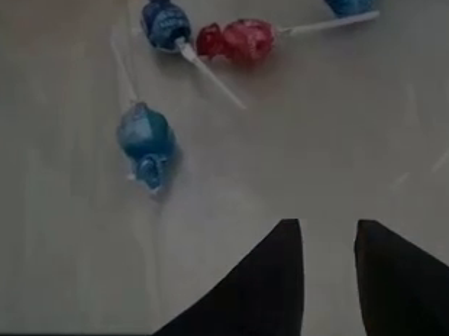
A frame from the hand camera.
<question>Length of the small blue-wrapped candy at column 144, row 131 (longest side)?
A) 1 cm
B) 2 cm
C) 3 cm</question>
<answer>C)</answer>
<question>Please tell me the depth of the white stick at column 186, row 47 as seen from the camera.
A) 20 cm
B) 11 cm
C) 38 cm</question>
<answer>A)</answer>
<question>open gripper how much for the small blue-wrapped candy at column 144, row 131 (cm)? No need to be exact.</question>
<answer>2 cm</answer>
